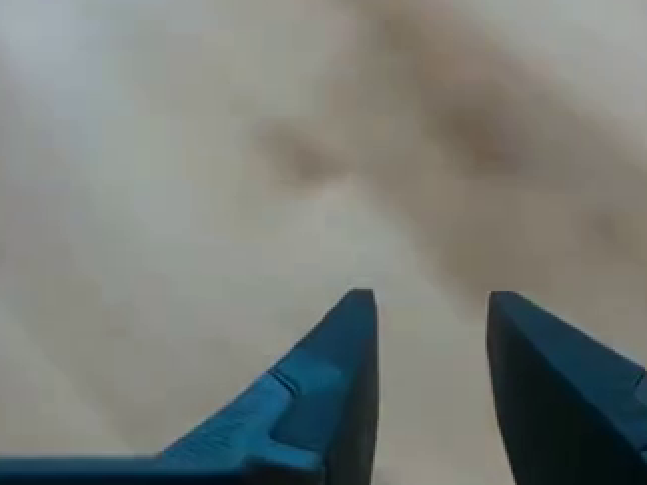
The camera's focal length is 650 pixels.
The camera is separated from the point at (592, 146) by 6.3in.
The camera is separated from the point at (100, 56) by 7.2in.
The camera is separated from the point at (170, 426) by 6.9in.
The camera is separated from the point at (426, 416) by 6.4in.
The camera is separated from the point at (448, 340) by 6.4in.
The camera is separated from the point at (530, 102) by 6.4in.
